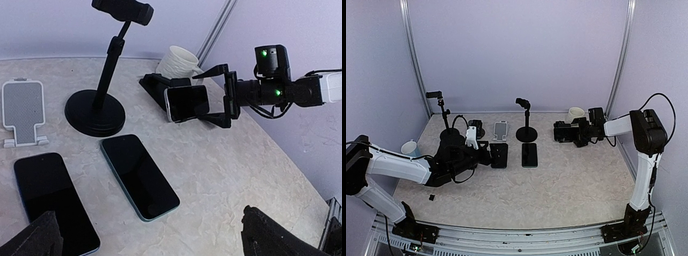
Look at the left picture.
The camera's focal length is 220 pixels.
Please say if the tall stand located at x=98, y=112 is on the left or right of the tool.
Left
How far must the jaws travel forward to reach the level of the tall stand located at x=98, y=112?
28.1 centimetres
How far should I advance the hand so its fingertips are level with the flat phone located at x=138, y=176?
18.6 centimetres
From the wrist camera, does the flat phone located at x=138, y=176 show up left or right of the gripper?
Left
